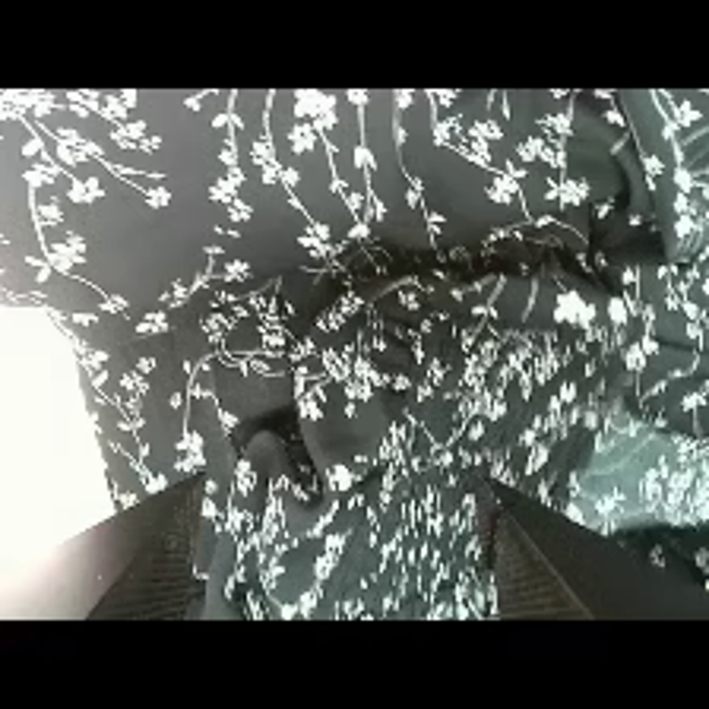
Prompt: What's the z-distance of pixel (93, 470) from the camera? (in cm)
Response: 27.7 cm

